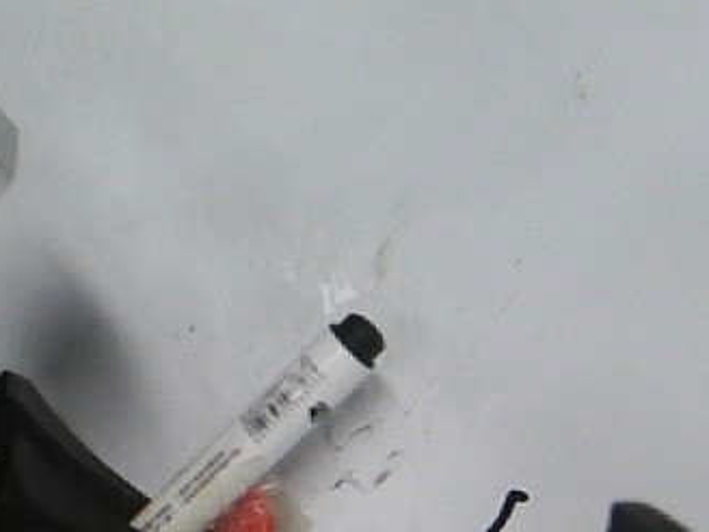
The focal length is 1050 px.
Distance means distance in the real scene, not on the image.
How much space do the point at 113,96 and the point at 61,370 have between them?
10.9cm

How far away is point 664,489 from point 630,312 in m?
0.04

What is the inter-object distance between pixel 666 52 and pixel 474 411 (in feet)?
0.35

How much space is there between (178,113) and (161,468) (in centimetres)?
13.0

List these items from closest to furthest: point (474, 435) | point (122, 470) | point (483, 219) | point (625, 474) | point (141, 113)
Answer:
point (625, 474) → point (474, 435) → point (483, 219) → point (122, 470) → point (141, 113)

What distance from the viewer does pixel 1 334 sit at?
39.7 centimetres

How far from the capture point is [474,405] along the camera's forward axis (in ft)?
0.94

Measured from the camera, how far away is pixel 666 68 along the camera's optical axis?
0.29m

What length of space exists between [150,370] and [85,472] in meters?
0.08

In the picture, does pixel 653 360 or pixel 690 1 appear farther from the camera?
pixel 690 1

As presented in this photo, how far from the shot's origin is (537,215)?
0.29m

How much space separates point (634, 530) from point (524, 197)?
0.647ft

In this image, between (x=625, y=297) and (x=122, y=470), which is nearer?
(x=625, y=297)

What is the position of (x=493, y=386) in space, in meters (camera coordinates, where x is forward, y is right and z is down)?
(0.285, 0.037, 0.032)

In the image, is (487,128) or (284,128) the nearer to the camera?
(487,128)

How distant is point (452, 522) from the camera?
0.28m

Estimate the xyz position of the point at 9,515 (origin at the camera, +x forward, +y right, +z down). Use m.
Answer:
(0.245, -0.082, 0.059)

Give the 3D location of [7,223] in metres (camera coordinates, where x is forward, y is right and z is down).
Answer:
(0.416, -0.139, -0.017)

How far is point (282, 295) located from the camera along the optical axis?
331 mm

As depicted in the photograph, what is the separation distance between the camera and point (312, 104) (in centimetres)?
35.0

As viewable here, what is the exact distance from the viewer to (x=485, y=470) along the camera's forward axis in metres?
0.28

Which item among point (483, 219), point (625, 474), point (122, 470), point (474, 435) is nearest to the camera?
point (625, 474)

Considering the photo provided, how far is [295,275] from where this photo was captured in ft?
1.09
